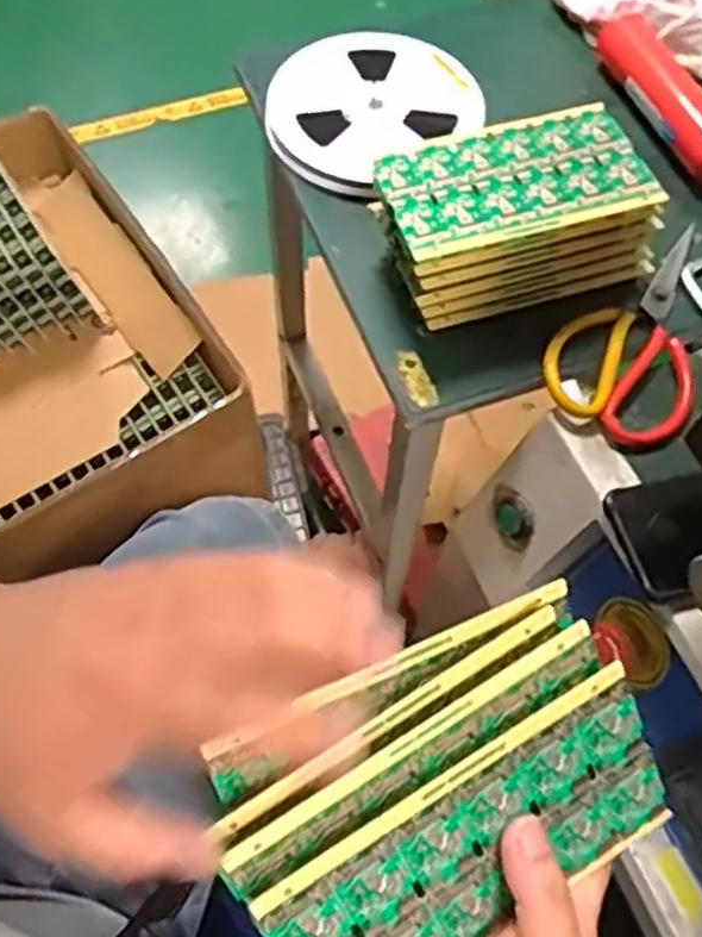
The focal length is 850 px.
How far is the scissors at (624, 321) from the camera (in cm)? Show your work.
Opposite edges: (676, 240), (676, 435)
Real size across the line of sight ≈ 14.0 cm
Size in the image = 435 - 240 = 195 px
Distance = focal length · real size / size in the image = 850 · 14.0 / 195 = 61.0 cm
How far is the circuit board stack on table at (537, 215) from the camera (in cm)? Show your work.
Opposite edges: (393, 257), (663, 189)
Real size across the line of sight ≈ 19.5 cm
Size in the image = √((663 - 393)² + (257 - 189)²) = 278 px
Distance = focal length · real size / size in the image = 850 · 19.5 / 278 = 59.6 cm
